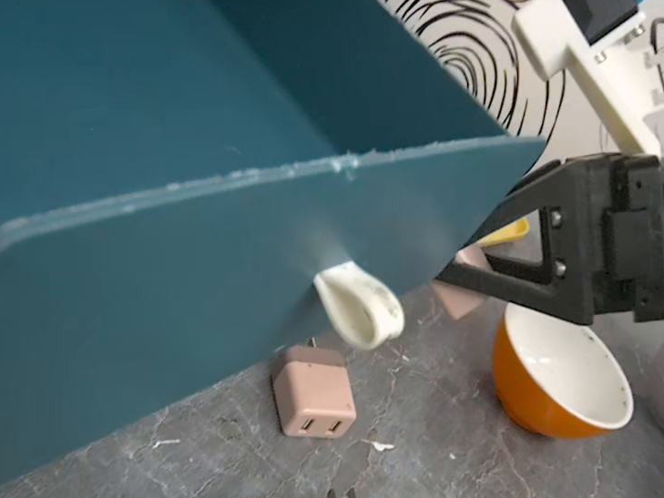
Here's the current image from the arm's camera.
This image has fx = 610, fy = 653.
closer: pixel column 387, row 266 or pixel column 142, row 220 = pixel column 142, row 220
more distant: pixel column 203, row 462 or pixel column 375, row 418 = pixel column 375, row 418
real distance pixel column 375, row 418 to pixel column 387, row 266 = 9 inches
pixel column 473, row 455 depth beyond pixel column 1, row 136 = 9 inches
estimated depth of pixel column 424, row 346 = 18 inches
spatial distance pixel column 203, row 462 to pixel column 473, row 455 = 8 inches
